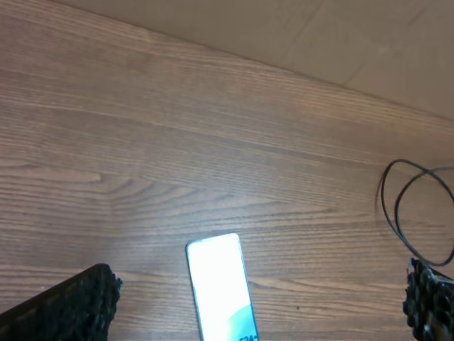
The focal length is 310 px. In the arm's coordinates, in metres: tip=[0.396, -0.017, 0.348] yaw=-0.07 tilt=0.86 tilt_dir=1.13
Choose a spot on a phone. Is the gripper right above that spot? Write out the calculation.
Phone: pixel (217, 265)
Going straight down, the gripper lands at: (159, 274)
Error right in the picture ~ 0.074 m
Error up in the picture ~ 0.013 m
Picture right, in the arm's axes = (cos(yaw), sin(yaw)) = (cos(-0.07), sin(-0.07)) = (0.998, -0.070)
Picture up, in the arm's axes = (-sin(yaw), cos(yaw)) = (0.070, 0.998)
Move = error right * picture right + error up * picture up = 0.074 * (0.998, -0.070) + 0.013 * (0.070, 0.998) = (0.075, 0.008) m
New position = tip + move = (0.396, -0.017) + (0.075, 0.008) = (0.471, -0.009) m
Length of the move = sqrt(0.075**2 + 0.008**2) = 0.075 m
Lined up (within 0.02 m)? 0.075 >= 0.02, so no
